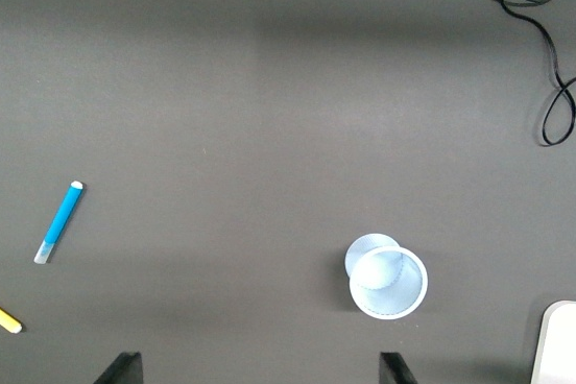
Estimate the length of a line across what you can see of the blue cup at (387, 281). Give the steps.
Real size ≈ 11.9 cm
Endpoints: (351, 245), (414, 308)
Size in pixels = √((414 - 351)² + (308 - 245)²) = 89 px
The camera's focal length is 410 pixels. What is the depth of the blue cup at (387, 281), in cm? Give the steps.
Depth = focal length · real size / size in pixels = 410 · 11.9 / 89 = 54.8 cm
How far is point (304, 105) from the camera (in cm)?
53.2
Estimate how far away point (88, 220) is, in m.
0.568
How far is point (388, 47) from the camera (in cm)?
51.7
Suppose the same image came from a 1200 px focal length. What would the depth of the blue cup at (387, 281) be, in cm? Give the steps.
Depth = focal length · real size / size in pixels = 1200 · 11.9 / 89 = 160.4 cm
